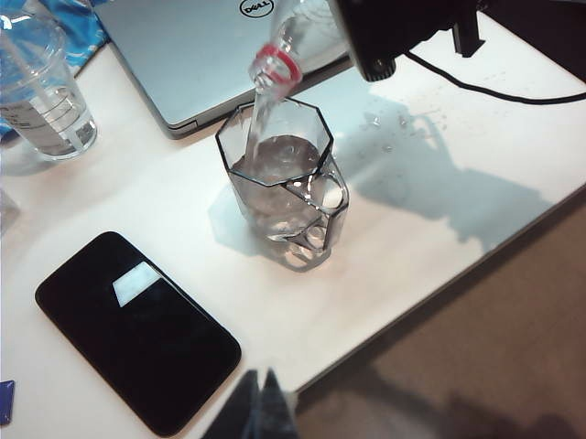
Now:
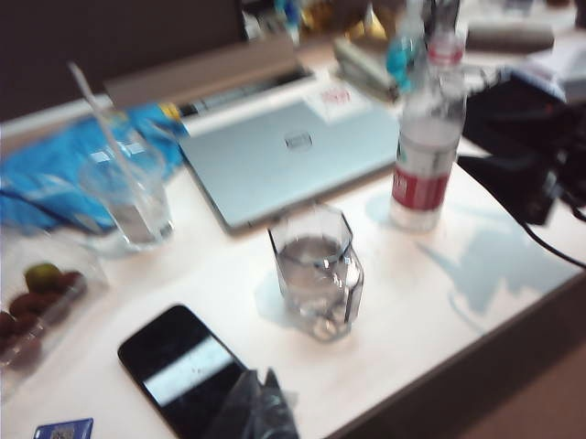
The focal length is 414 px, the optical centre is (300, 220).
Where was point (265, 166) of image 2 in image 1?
[213, 44]
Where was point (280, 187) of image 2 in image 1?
[235, 73]
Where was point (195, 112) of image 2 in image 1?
out of view
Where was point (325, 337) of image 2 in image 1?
[299, 265]
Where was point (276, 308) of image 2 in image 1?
[237, 231]
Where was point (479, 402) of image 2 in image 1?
[448, 294]
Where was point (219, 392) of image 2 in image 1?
[170, 342]
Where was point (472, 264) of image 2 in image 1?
[474, 167]
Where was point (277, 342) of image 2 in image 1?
[241, 274]
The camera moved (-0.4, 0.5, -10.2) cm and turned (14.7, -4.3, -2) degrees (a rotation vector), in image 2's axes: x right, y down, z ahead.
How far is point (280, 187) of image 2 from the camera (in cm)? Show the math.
Same point in image 1: (235, 73)
Lens distortion: small
With the camera's turn undone = (235, 73) rotated by (-14.7, 4.3, 2) degrees = (272, 184)
Shift in x = 272 − 280 = -8 px, too small to triangulate
Depth by eye ≈ 57.0 cm
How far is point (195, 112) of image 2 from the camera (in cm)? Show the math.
Same point in image 1: out of view, so can't triangulate
Depth by eye ≈ 76.6 cm
